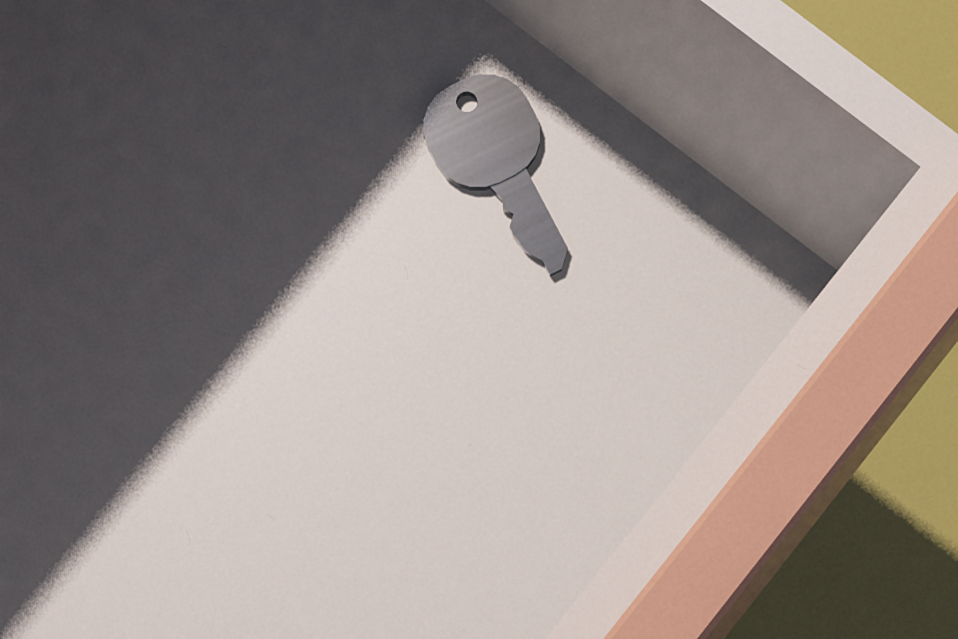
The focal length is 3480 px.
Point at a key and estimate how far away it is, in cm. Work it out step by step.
Location: (495, 157)
Opposite edges: (457, 82), (553, 275)
Size in pixels = √((553 − 457)² + (275 − 82)²) = 216 px
Real size ≈ 4.1 cm
Depth = focal length × real size / size in pixels = 3480 × 4.1 / 216 = 66.1 cm
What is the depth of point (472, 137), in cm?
65.1
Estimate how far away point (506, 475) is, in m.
0.64
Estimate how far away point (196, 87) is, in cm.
65.6
